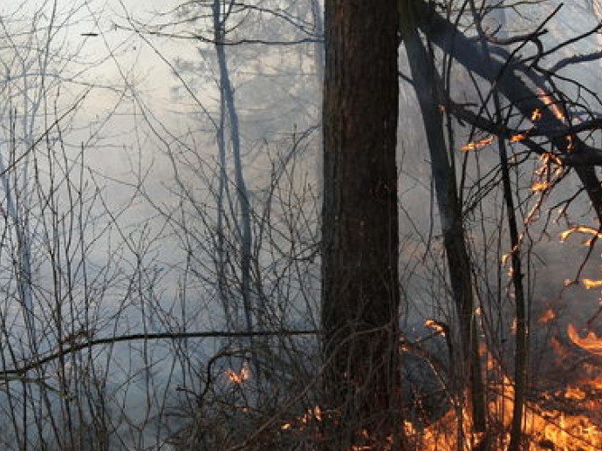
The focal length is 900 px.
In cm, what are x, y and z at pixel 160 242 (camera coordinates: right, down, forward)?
(-397, 49, 2562)

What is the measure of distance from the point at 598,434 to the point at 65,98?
28491 millimetres

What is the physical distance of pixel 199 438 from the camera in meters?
5.60

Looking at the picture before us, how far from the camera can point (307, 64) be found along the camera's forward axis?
30.4 m

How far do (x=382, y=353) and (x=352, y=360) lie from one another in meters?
0.25

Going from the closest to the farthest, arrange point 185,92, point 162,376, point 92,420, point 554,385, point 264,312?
point 92,420 → point 264,312 → point 554,385 → point 162,376 → point 185,92

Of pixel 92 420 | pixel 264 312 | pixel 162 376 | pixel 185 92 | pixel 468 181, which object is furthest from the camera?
pixel 185 92

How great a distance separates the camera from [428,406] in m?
6.11

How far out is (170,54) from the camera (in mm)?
40912

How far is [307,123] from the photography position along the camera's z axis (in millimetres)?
26284

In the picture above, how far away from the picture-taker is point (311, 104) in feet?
85.9

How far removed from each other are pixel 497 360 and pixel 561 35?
36.3 meters

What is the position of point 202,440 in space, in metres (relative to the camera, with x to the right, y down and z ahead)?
(-0.63, 1.38, 5.80)

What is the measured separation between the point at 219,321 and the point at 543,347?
10.8m

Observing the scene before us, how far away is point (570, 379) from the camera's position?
8148mm

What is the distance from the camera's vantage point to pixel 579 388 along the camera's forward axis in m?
7.56

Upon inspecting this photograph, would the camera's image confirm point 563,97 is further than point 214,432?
Yes

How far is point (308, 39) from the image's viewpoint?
27.2ft

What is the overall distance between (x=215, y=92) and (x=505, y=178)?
102 ft

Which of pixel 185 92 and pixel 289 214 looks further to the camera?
pixel 185 92

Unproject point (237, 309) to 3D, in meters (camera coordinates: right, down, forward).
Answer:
(-0.49, 0.65, 7.04)

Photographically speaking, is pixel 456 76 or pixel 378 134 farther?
pixel 456 76

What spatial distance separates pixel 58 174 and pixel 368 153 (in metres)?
23.6
